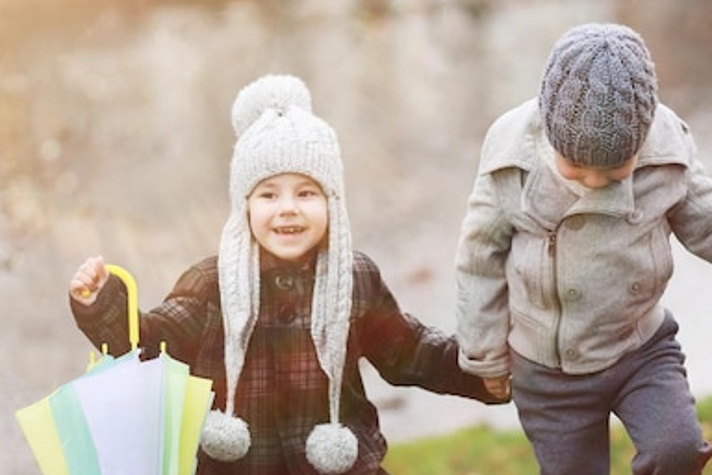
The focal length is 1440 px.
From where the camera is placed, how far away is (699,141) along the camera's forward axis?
12753mm

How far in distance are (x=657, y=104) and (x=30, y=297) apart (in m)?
7.34

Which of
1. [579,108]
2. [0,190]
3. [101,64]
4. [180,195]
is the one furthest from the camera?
[101,64]

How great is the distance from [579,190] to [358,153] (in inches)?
389

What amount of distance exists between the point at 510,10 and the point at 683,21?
6.58 feet

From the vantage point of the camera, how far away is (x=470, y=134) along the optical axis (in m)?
13.5

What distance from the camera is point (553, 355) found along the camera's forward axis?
341 cm

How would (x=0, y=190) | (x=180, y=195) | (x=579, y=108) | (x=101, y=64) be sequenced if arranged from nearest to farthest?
(x=579, y=108)
(x=0, y=190)
(x=180, y=195)
(x=101, y=64)

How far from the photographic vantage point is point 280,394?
11.4 feet

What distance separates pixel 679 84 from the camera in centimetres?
1418

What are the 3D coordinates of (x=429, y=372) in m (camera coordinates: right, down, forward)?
(0.19, 0.34, 3.64)

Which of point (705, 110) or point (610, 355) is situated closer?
point (610, 355)

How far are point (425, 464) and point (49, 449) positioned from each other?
383cm

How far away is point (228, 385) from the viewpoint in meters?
3.45

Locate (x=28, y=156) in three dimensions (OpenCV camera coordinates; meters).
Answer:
(-2.38, -0.58, 10.62)

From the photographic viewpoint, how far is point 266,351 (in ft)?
11.5

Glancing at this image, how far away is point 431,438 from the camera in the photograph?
725 cm

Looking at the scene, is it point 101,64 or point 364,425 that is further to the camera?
point 101,64

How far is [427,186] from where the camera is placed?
12.5 meters

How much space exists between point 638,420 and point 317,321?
2.62 feet

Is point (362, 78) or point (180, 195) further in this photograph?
point (362, 78)

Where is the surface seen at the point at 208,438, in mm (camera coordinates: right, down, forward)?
(-347, 475, 3402)

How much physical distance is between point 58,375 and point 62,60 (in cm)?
539
